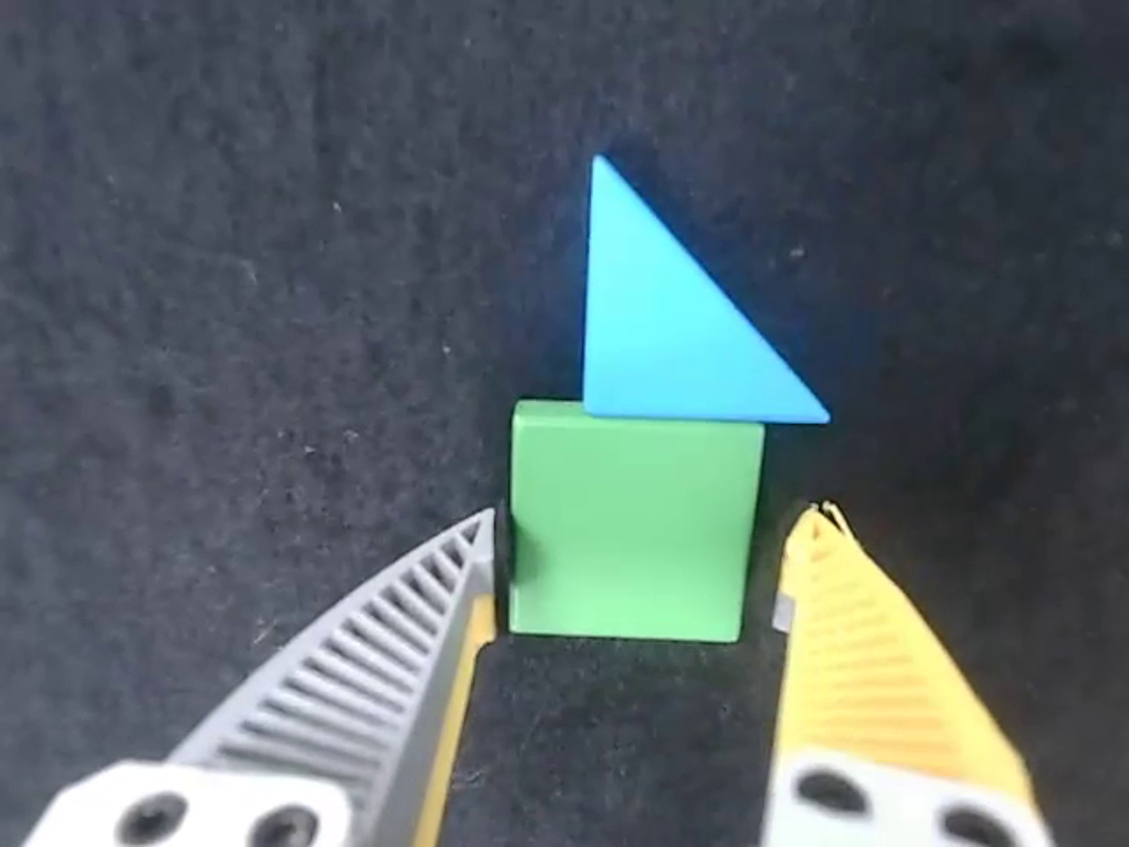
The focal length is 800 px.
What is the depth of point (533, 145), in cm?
10.6
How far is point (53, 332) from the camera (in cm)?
11.6
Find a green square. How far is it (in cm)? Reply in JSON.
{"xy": [634, 516], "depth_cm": 11.7}
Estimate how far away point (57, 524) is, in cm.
12.6
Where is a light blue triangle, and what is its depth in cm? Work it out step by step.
Position in the image: (664, 316)
Edge pixels: (582, 403), (717, 284)
Size in pixels = sqrt((717 - 582)**2 + (403 - 284)**2) = 180 px
Real size ~ 2.4 cm
Depth = focal length * real size / size in pixels = 800 * 2.4 / 180 = 10.7 cm
